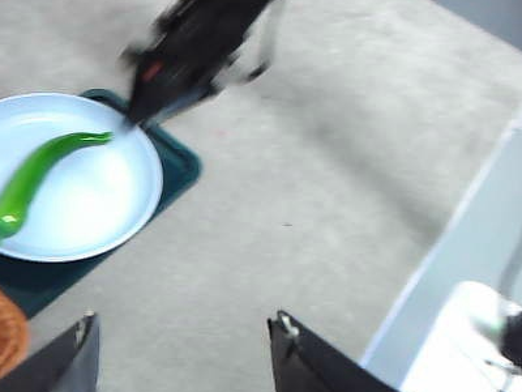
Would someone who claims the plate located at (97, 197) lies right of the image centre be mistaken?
Yes.
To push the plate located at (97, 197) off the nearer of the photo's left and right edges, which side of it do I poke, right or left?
Right.
